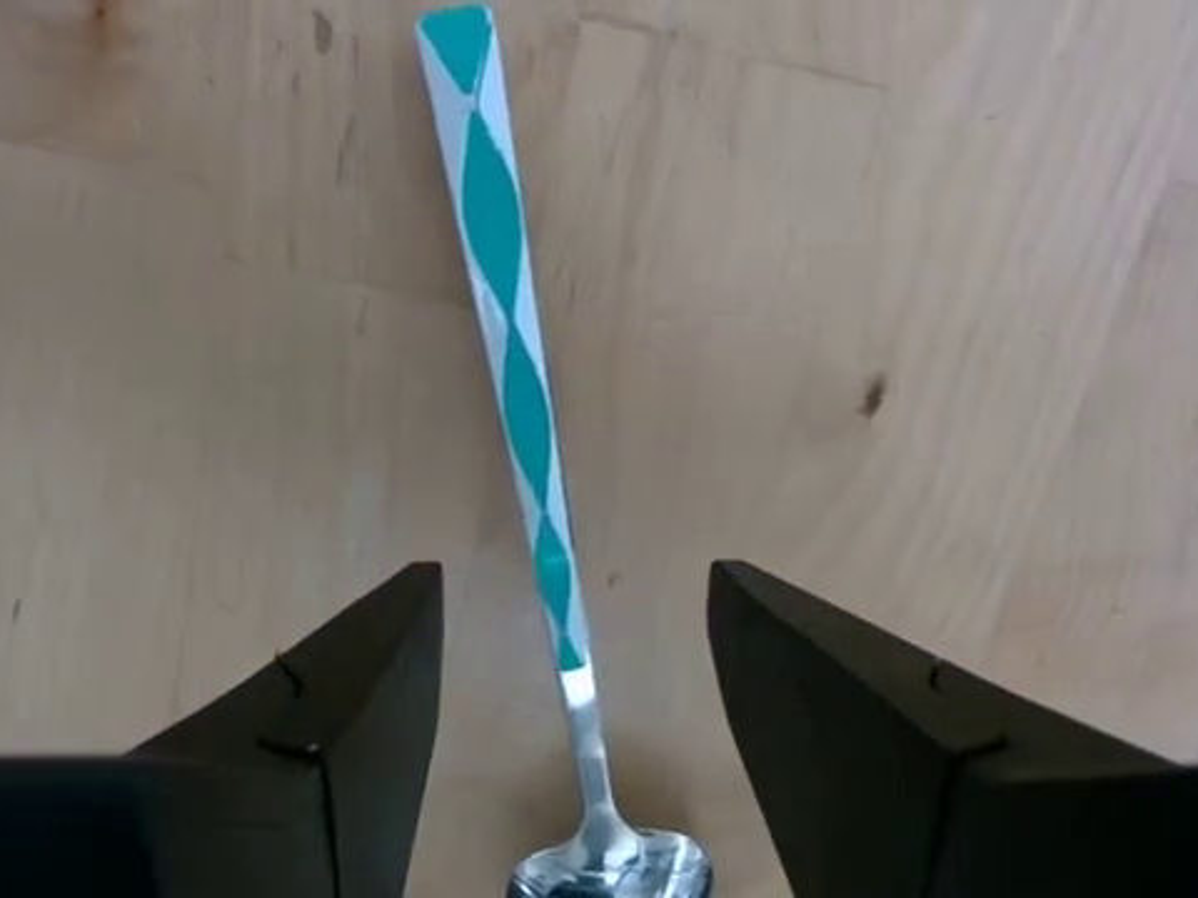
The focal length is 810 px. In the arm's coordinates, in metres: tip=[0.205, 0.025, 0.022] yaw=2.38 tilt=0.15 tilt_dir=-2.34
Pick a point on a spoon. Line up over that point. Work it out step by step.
Spoon: at (517, 375)
Spot straight below the gripper: (565, 555)
Offset right in the picture ≈ -0.008 m
Offset up in the picture ≈ 0.028 m
Picture right, in the arm's axes = (cos(yaw), sin(yaw)) = (cos(2.38), sin(2.38)) = (-0.724, 0.690)
Picture up, in the arm's axes = (-sin(yaw), cos(yaw)) = (-0.690, -0.724)
Move = offset right × picture right + offset up × picture up = -0.008 × (-0.724, 0.690) + 0.028 × (-0.690, -0.724) = (-0.014, -0.026) m
New position = tip + move = (0.205, 0.025) + (-0.014, -0.026) = (0.191, -0.001) m
Length of the move = √((-0.014)² + (-0.026)²) = 0.030 m
Lined up before moving (within 0.02 m)? 0.030 ≥ 0.02, so no
